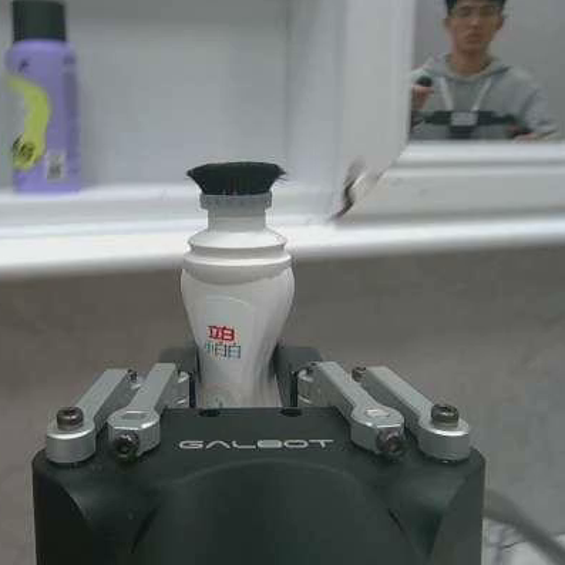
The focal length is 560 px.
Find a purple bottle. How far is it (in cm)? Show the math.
Pixel: (40, 60)
Endpoints: (18, 96), (76, 92)
Span in the image = sqrt((76 - 18)^2 + (96 - 92)^2) = 58 px
Physical span: about 3.6 cm
Depth = focal length * physical span / span in the image = 560 * 3.6 / 58 = 34.8 cm
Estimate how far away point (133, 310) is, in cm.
46.5
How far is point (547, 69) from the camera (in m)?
0.45
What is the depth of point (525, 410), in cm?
58.7
